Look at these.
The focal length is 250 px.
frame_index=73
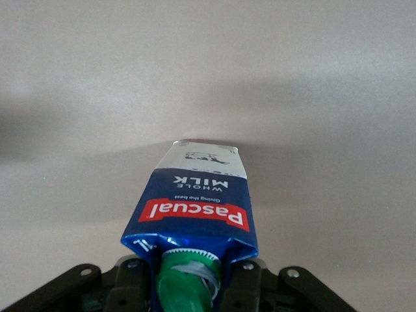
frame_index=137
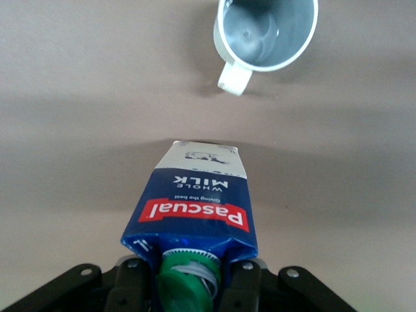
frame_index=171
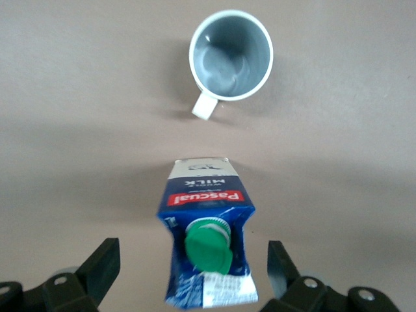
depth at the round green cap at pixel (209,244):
17.1 cm
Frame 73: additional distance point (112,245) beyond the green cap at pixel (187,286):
24.2 cm
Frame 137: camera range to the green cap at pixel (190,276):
10.6 cm
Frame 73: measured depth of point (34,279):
35.5 cm
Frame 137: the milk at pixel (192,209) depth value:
12.9 cm
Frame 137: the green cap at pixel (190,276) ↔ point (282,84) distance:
26.5 cm
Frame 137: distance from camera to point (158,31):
28.5 cm
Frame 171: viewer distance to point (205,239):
17.2 cm
